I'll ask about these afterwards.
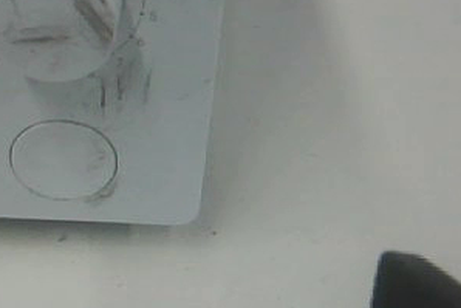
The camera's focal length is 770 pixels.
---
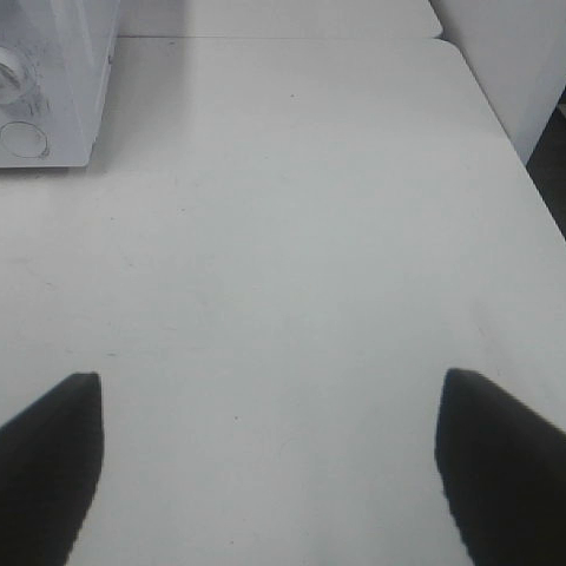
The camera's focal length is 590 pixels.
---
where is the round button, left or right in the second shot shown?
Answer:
left
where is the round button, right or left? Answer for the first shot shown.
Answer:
left
